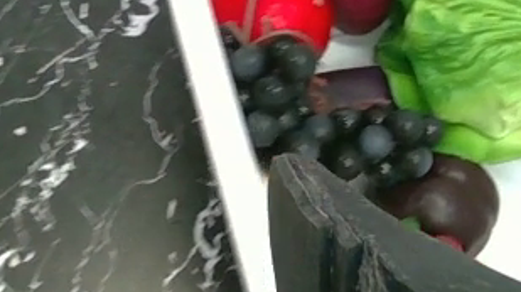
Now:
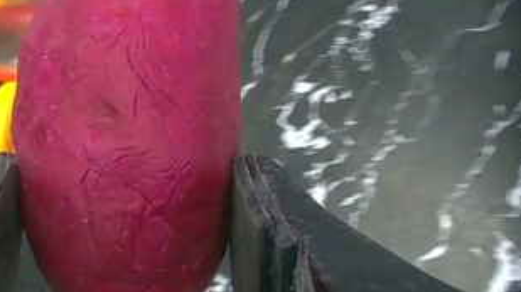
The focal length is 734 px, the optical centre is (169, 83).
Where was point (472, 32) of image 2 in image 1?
[143, 185]
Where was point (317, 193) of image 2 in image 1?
out of view
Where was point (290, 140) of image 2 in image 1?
out of view
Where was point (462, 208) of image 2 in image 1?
out of view
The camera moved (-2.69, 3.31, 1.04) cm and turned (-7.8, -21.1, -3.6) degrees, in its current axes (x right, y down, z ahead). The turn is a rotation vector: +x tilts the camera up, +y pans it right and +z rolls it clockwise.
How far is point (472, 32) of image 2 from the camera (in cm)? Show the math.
Match in image 1: (143, 185)
Lens distortion: small
Without the rotation = (143, 185) rotated by (7.8, 21.1, 3.6) degrees = (418, 93)
Disparity in y = 93 - 32 = 61 px
Pixels from centre = 93 - 83 = 10 px
Depth = (focal length · move down - pixels from centre · move ahead) / disparity = (734 · 3.31 - 10 · 1.04) / 61 = (2429.54 - 10.4) / 61 = 2419.14 / 61 = 39.7 cm
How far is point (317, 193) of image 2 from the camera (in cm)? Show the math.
Match in image 1: out of view, so can't triangulate
Depth ≈ 40.5 cm
